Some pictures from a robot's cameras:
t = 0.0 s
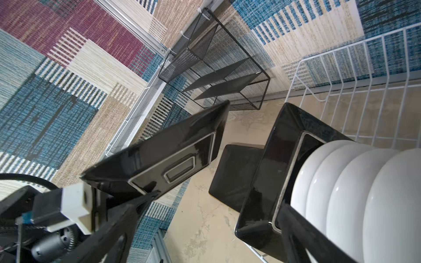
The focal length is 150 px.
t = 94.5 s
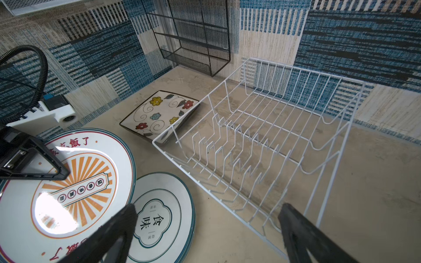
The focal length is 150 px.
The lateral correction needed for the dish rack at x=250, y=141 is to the right.
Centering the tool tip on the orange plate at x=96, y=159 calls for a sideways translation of 20.1 centimeters left.
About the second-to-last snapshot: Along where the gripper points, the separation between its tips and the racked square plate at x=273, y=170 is 10.7 centimeters.
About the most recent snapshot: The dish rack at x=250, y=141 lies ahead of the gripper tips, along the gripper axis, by 32.3 centimeters.
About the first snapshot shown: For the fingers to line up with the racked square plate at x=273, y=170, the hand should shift 9.8 centimeters right.
